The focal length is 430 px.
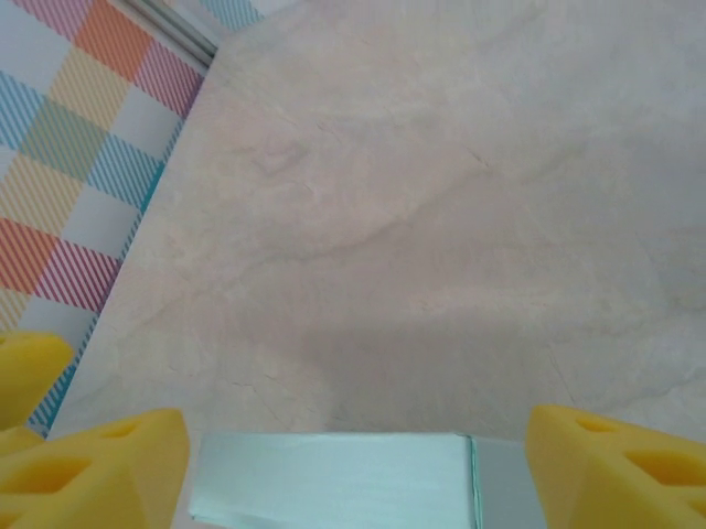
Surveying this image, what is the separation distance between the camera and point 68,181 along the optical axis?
61.7cm

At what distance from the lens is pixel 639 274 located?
0.222 meters

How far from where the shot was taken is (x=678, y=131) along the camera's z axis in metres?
0.234

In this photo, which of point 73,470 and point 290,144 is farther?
point 290,144

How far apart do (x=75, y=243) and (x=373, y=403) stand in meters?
0.552

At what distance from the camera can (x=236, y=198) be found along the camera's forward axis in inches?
19.51

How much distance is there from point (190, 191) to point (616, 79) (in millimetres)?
487

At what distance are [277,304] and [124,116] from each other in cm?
47.8

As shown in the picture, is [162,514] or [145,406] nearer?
[162,514]

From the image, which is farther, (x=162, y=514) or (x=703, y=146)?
(x=703, y=146)

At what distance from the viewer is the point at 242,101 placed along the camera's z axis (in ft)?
1.882

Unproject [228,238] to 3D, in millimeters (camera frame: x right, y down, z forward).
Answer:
(-131, -30, 476)

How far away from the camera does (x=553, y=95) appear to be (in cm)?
29.0

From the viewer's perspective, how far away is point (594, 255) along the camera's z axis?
9.40 inches

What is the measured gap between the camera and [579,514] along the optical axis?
0.239 ft

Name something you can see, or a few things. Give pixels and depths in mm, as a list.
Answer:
- box (332,479): 171 mm

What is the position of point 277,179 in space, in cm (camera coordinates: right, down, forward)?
(-7.4, -9.2, 45.8)

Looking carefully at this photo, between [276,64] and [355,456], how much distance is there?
0.515m
